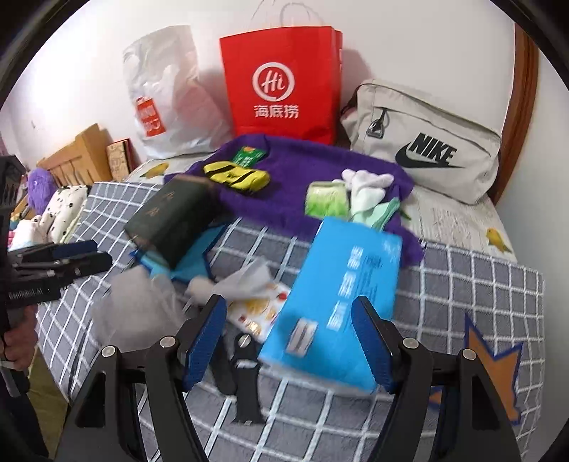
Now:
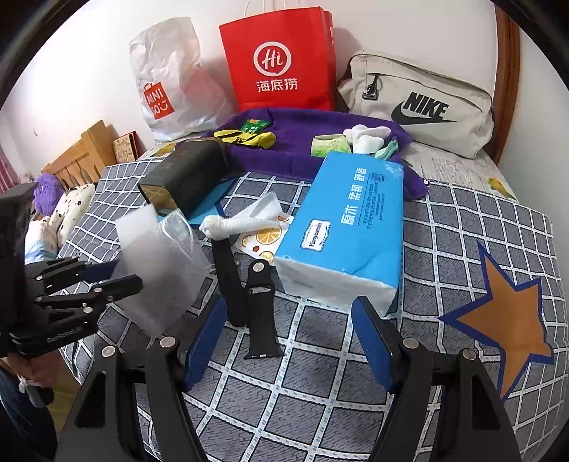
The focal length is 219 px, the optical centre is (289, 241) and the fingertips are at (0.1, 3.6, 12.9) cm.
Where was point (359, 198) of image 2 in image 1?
[351, 292]
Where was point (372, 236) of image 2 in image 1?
[357, 344]
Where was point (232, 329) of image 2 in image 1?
[220, 396]
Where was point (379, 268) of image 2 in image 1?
[359, 376]
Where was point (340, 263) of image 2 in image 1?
[322, 369]
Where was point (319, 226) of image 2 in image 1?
[305, 329]
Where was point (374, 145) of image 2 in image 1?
[374, 200]
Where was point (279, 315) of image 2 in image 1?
[263, 390]
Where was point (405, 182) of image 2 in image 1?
[402, 251]
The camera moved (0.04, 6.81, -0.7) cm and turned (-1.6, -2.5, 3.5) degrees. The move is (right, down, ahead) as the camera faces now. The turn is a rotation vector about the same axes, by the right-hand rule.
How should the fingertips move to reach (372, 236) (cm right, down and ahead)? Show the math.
In image 1: (357, 344)
Lens distortion: too large to triangulate
Depth ≈ 14.6 cm
Right of the camera ≈ 5.9 cm
Down from the camera ≈ -0.4 cm
Offset = (right, down, depth) - fingertips = (5.9, -0.4, 14.6) - (0.1, 3.6, 12.9) = (5.8, -4.0, 1.7) cm
Is that point where the fingertips would close? no
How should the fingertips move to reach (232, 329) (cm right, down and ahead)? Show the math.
In image 1: (220, 396)
Lens distortion: too large to triangulate
Depth ≈ 17.2 cm
Right of the camera ≈ -4.8 cm
Down from the camera ≈ 7.4 cm
Offset = (right, down, depth) - fingertips = (-4.8, 7.4, 17.2) - (0.1, 3.6, 12.9) = (-4.9, 3.8, 4.3) cm
Is that point where the fingertips would close? no
